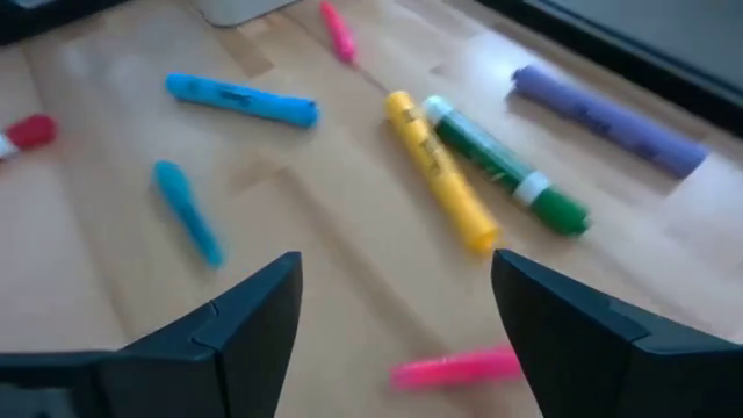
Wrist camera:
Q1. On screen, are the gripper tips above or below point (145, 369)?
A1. Above.

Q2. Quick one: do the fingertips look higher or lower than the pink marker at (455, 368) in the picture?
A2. Higher.

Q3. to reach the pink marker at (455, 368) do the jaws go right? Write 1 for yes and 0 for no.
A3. 1

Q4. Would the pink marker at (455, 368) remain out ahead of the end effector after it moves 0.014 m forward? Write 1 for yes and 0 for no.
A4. 1

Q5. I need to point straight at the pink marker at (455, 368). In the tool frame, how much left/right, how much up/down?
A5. Right: 0.027 m, then down: 0.069 m.

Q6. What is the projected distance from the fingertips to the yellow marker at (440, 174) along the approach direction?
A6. 0.110 m.

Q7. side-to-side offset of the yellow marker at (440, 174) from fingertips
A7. Right: 0.030 m.

